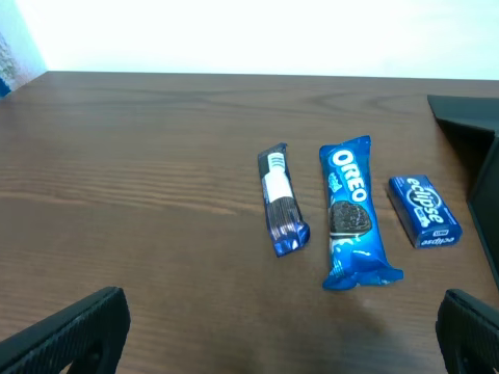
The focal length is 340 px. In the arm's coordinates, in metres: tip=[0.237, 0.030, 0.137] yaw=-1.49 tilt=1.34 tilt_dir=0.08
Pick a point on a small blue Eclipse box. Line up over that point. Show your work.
Small blue Eclipse box: at (434, 229)
Spot straight below the gripper: below the image
Offset right in the image ≈ 0.129 m
Offset up in the image ≈ 0.145 m
Image right, in the arm's axes = (cos(yaw), sin(yaw)) = (cos(-1.49), sin(-1.49)) = (0.081, -0.997)
Image up, in the arm's axes = (-sin(yaw), cos(yaw)) = (0.997, 0.081)
Move = offset right * image right + offset up * image up = 0.129 * (0.081, -0.997) + 0.145 * (0.997, 0.081) = (0.155, -0.117) m
Goal = tip + move = (0.237, 0.030) + (0.155, -0.117) = (0.392, -0.087) m
Distance to move = sqrt(0.155^2 + (-0.117)^2) = 0.194 m
Lined up before moving (within 0.02 m)? 0.194 >= 0.02, so no
